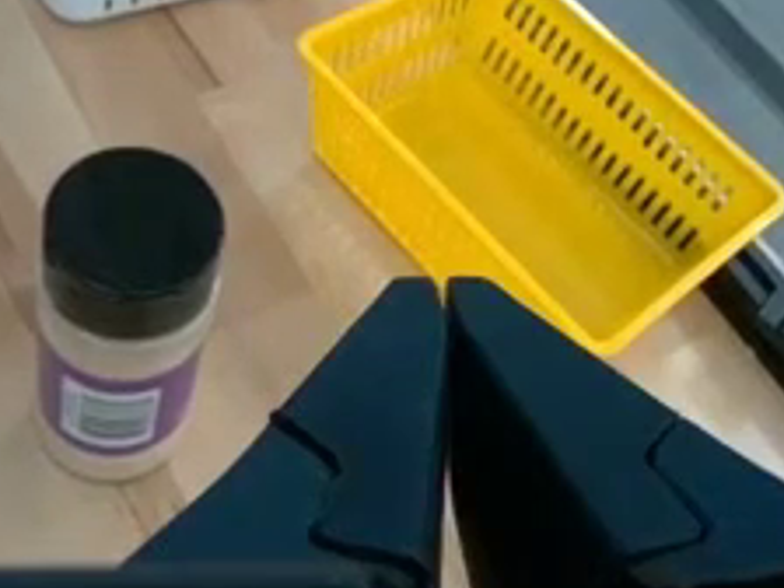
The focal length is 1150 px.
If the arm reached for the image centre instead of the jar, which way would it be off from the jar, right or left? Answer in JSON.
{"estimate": "right"}

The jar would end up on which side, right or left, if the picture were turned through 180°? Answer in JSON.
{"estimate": "right"}

